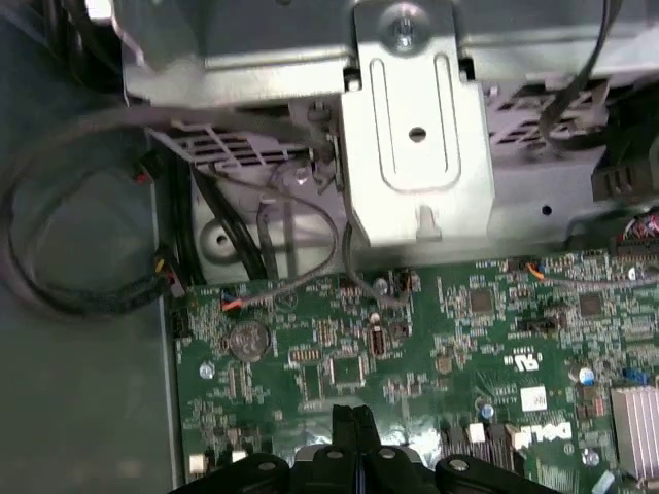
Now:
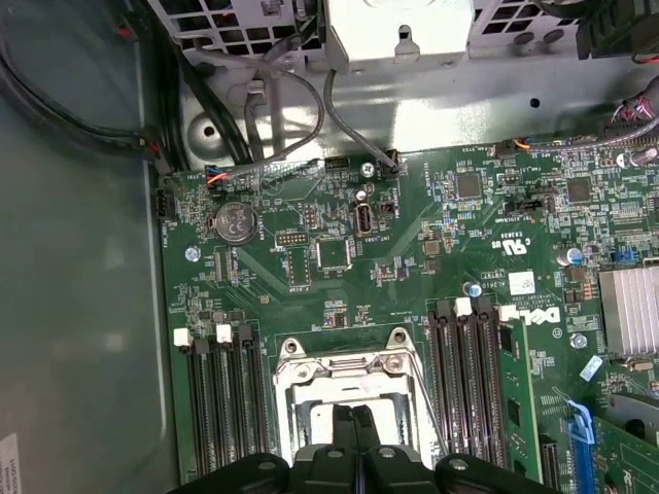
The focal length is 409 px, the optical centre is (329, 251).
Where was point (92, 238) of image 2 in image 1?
[111, 395]
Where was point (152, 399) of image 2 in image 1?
out of view
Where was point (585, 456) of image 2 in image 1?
out of view
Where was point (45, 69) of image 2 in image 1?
[68, 250]
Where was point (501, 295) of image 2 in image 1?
[514, 412]
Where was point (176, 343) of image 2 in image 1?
[192, 469]
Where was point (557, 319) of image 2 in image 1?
[569, 435]
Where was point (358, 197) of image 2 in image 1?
[372, 319]
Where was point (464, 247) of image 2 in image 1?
[477, 363]
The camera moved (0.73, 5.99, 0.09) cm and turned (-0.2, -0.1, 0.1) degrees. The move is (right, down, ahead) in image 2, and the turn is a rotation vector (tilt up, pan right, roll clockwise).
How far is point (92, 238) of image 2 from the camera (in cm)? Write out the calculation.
Match in image 1: (111, 395)
Lens distortion: small
Corrected for the turn = (111, 395) rotated by (0.2, 0.1, -0.1) degrees = (112, 394)
Parallax in y = 394 - 238 = 156 px
Pixels from centre = 394 - 251 = 143 px
Depth = (focal length * move down - pixels from centre * move ahead) / parallax = (409 * 5.99 - 143 * 0.09) / 156 = (2449.91 - 12.87) / 156 = 2437.04 / 156 = 15.6 cm
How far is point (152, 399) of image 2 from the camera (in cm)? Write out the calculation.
Match in image 1: out of view, so can't triangulate
Estimated depth ~ 19.3 cm
